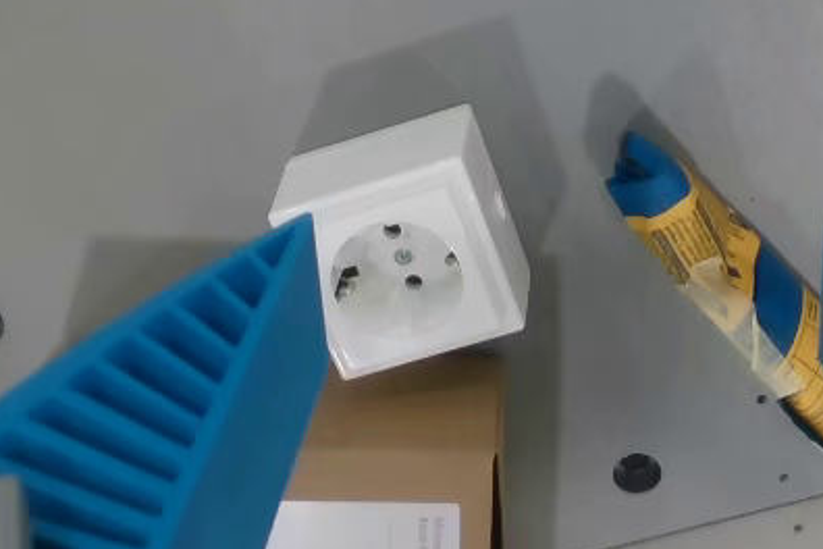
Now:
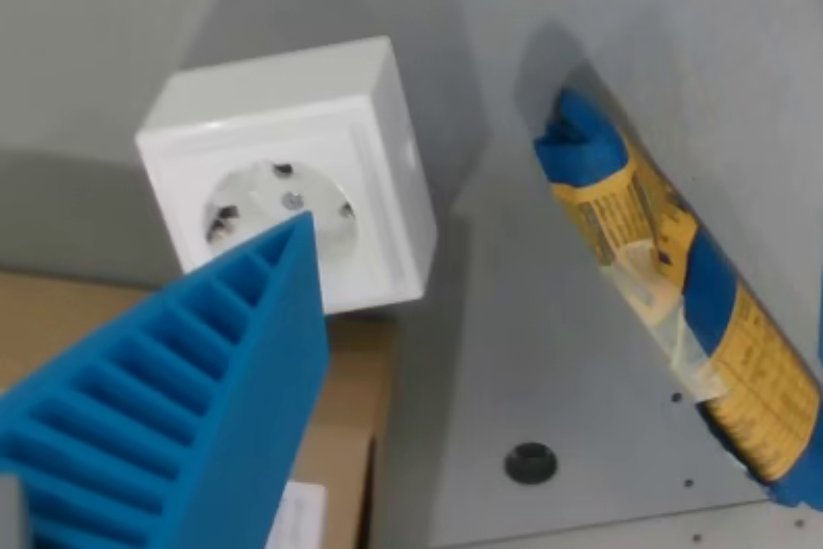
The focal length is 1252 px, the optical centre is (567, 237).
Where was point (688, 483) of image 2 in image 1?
[784, 477]
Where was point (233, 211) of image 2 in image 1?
[354, 270]
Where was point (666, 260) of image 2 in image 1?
[735, 274]
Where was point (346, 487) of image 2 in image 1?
[478, 505]
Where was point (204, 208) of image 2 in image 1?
[331, 272]
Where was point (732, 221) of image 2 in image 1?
[792, 234]
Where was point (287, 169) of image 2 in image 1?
[396, 229]
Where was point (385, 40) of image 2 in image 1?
[467, 107]
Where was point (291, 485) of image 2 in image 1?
[428, 506]
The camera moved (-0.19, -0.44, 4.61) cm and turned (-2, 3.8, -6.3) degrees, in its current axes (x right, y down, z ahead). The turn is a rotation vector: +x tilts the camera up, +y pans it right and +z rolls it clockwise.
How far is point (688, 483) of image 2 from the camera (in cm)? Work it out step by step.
In image 1: (784, 477)
Lens distortion: small
Without the rotation = (784, 477) rotated by (2, -3.8, 6.3) degrees = (674, 448)
Shift in y = 448 − 483 = -35 px
Pixels from centre = 448 − 237 = 211 px
Depth = (focal length × move down − pixels from centre × move ahead) ÷ shift = (1252 × (-0.44) − 211 × 4.61) ÷ (-35) = (-550.88 − 972.71) ÷ (-35) = -1523.59 ÷ (-35) = 43.5 cm
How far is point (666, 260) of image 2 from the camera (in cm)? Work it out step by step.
In image 1: (735, 274)
Lens distortion: small
Without the rotation = (735, 274) rotated by (2, -3.8, 6.3) degrees = (649, 244)
Shift in x = 649 − 666 = -17 px
Pixels from centre = 649 − 567 = 82 px
Depth = (focal length × move right − pixels from centre × move ahead) ÷ shift = (1252 × (-0.19) − 82 × 4.61) ÷ (-17) = (-237.88 − 378.02) ÷ (-17) = -615.9 ÷ (-17) = 36.2 cm
